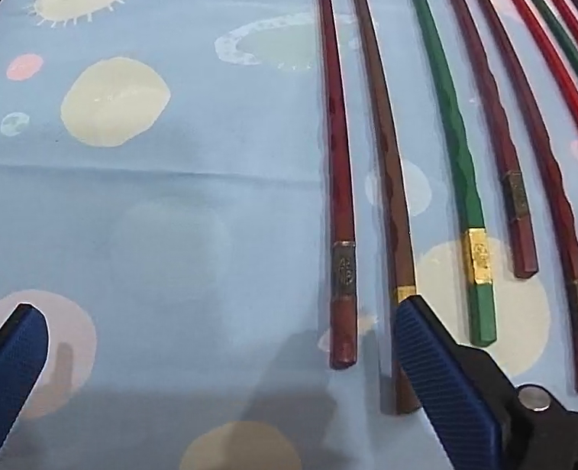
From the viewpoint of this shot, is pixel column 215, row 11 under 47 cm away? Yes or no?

Yes.

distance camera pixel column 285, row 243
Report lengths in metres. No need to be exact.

I'd say 0.16 m.

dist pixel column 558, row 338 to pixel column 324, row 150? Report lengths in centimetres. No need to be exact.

Estimated: 11 cm.

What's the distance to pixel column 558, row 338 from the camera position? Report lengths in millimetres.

Pixel column 558, row 338 sits about 143 mm away.

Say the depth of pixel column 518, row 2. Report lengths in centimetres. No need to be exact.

21 cm, roughly.

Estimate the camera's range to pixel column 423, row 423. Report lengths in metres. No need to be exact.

It's about 0.13 m away.

